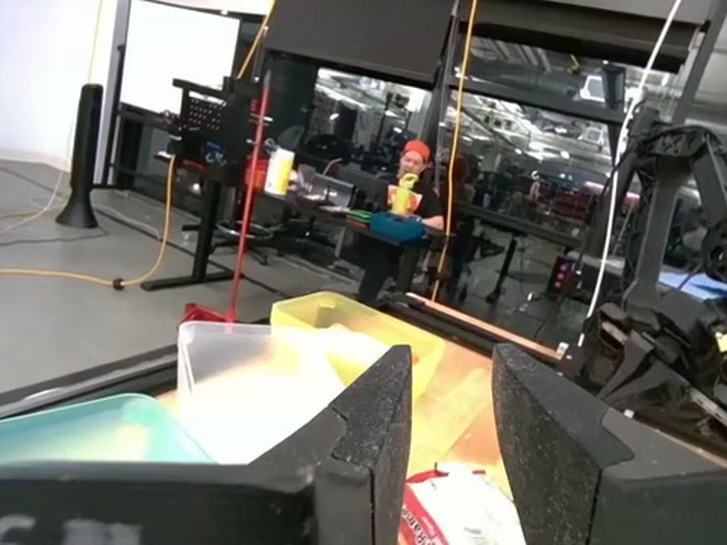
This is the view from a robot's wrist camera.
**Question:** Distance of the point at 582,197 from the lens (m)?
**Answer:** ~3.344 m

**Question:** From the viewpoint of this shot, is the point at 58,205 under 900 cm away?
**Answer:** Yes

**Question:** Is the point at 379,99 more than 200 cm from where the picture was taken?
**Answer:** Yes

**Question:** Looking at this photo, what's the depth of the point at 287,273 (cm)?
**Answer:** ~362.9 cm

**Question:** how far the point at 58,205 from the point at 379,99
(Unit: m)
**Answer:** ~2.435 m

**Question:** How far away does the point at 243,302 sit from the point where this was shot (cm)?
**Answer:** ~291.4 cm

